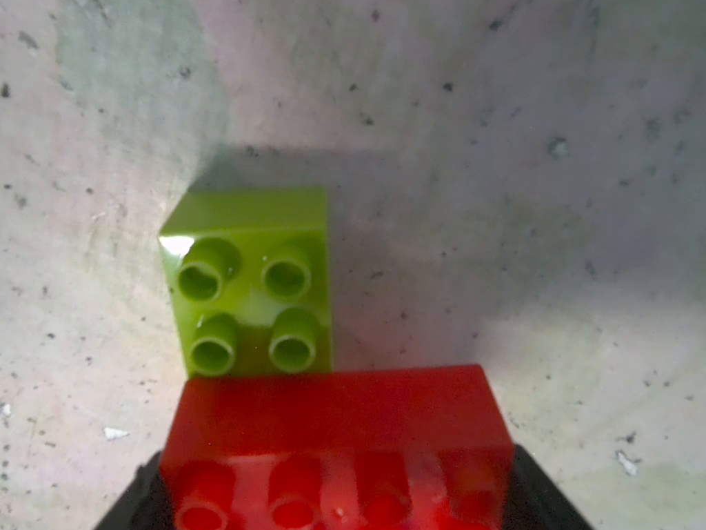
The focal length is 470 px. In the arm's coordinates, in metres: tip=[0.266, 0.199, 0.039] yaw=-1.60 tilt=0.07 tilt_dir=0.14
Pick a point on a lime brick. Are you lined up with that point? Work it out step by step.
Lime brick: at (252, 273)
Spot straight below the gripper: (330, 466)
Gap right in the image ≈ -0.014 m
Gap up in the image ≈ 0.040 m
Image right, in the arm's axes = (cos(yaw), sin(yaw)) = (cos(-1.60), sin(-1.60)) = (-0.029, -1.000)
Image up, in the arm's axes = (-sin(yaw), cos(yaw)) = (1.000, -0.029)
Move = gap right * image right + gap up * image up = -0.014 * (-0.029, -1.000) + 0.040 * (1.000, -0.029) = (0.040, 0.013) m
New position = tip + move = (0.266, 0.199) + (0.040, 0.013) = (0.306, 0.212) m
Distance to move = sqrt(0.040^2 + 0.013^2) = 0.042 m
Lined up (within 0.02 m)? 0.042 >= 0.02, so no
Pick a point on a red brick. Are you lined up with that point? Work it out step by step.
Red brick: at (338, 410)
Spot straight below the gripper: (330, 466)
Gap right in the image ≈ 0.001 m
Gap up in the image ≈ 0.018 m
Image right, in the arm's axes = (cos(yaw), sin(yaw)) = (cos(-1.60), sin(-1.60)) = (-0.029, -1.000)
Image up, in the arm's axes = (-sin(yaw), cos(yaw)) = (1.000, -0.029)
Move = gap right * image right + gap up * image up = 0.001 * (-0.029, -1.000) + 0.018 * (1.000, -0.029) = (0.018, -0.002) m
New position = tip + move = (0.266, 0.199) + (0.018, -0.002) = (0.284, 0.197) m
Distance to move = sqrt(0.018^2 + (-0.002)^2) = 0.018 m
Lined up (within 0.02 m)? 0.018 < 0.02, so yes
